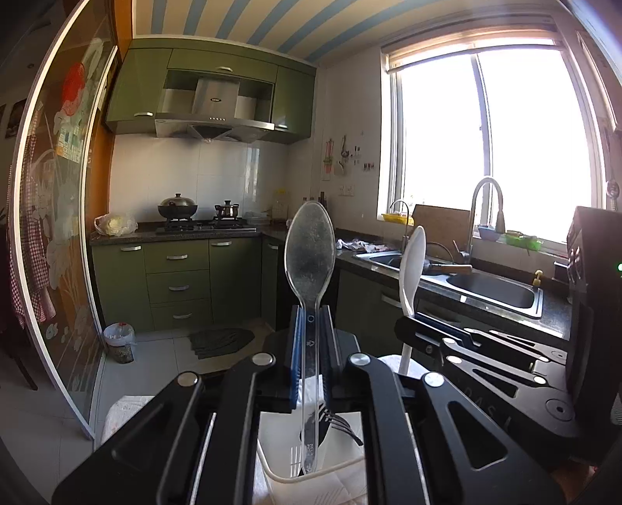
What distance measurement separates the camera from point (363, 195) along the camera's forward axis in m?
1.63

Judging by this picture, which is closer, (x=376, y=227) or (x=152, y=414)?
(x=152, y=414)

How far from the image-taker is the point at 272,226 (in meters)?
2.05

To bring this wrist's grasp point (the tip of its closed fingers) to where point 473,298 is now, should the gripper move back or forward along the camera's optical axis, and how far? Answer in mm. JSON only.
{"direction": "forward", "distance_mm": 449}

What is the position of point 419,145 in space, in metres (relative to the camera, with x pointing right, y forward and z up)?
(0.723, 1.333, 0.717)

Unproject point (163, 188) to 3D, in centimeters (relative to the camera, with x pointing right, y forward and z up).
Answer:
(-124.1, 172.3, 56.7)

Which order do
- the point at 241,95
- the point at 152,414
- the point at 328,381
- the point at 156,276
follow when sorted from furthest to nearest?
the point at 241,95 > the point at 156,276 > the point at 328,381 > the point at 152,414

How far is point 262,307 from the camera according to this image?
6.185 ft

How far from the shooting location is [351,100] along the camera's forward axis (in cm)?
159.6

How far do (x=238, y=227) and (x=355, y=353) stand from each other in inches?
71.37

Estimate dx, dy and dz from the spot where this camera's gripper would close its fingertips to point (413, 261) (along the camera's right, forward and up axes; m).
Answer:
(0.083, 0.045, 0.029)

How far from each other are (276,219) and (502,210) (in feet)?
6.36

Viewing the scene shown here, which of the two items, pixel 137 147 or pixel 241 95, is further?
pixel 241 95

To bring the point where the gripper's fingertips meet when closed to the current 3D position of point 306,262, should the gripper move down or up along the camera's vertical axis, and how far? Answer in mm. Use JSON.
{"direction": "up", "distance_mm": 31}

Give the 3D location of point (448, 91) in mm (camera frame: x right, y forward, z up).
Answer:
(872, 1039, 1019)

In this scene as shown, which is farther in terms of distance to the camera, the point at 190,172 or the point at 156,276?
the point at 190,172

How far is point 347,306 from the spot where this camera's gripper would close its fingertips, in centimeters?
90.4

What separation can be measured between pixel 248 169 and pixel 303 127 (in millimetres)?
648

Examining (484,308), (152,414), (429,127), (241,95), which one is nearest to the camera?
(152,414)

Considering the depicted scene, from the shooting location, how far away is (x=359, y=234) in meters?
1.65

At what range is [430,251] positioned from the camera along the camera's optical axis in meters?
1.10

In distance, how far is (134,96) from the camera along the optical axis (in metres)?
1.10

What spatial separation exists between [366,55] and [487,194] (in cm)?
142.6

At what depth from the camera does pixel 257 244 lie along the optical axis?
1740mm

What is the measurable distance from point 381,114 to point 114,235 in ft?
6.56

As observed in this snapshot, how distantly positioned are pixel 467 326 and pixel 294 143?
2195mm

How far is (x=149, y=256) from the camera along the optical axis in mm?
1328
